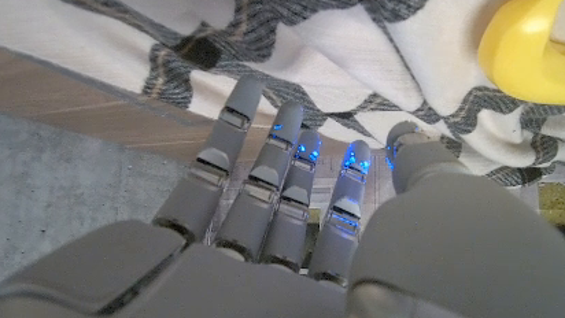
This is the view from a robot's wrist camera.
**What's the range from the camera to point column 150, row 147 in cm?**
61.6 centimeters

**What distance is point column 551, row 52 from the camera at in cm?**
18.3 centimeters

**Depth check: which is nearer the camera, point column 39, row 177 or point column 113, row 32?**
point column 113, row 32

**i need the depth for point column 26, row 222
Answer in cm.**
47.4 centimeters

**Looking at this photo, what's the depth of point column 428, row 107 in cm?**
26.6 centimeters

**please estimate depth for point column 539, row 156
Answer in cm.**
33.5 centimeters

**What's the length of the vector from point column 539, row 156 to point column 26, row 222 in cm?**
69.4 centimeters

